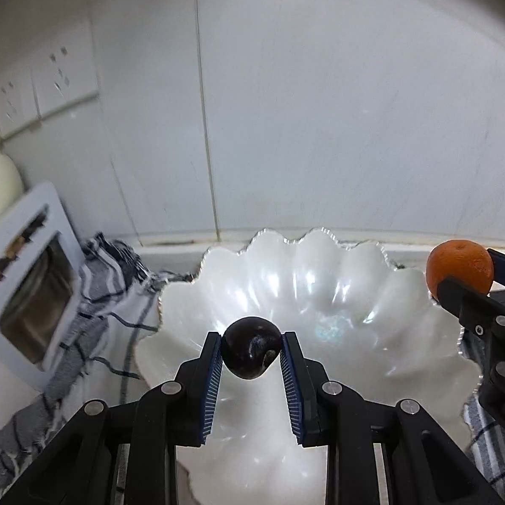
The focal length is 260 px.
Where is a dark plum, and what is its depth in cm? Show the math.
Location: (251, 353)
Opposite edges: (228, 369), (270, 321)
Apparent size = √((270 − 228)² + (369 − 321)²) = 64 px
Real size ≈ 2.9 cm
Distance = focal length × real size ÷ apparent size = 260 × 2.9 ÷ 64 = 11.8 cm
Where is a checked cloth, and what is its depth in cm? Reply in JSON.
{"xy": [100, 307], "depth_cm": 26.5}
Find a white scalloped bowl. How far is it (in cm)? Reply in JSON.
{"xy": [338, 290], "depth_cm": 28.0}
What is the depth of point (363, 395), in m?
0.205
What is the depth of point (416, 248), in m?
0.301
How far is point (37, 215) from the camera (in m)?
0.205
